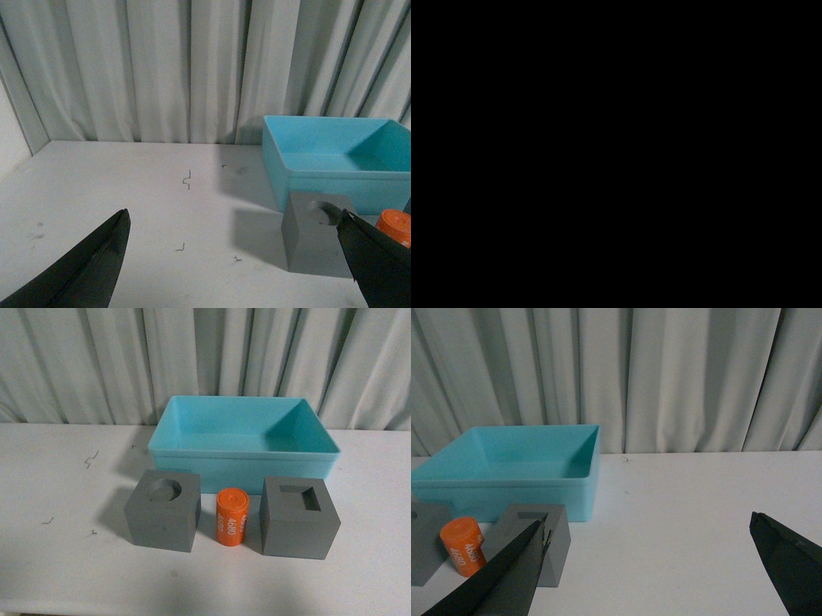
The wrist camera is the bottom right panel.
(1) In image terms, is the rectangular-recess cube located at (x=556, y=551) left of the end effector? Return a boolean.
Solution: true
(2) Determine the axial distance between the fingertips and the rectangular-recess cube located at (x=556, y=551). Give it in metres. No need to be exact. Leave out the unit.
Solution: 0.17
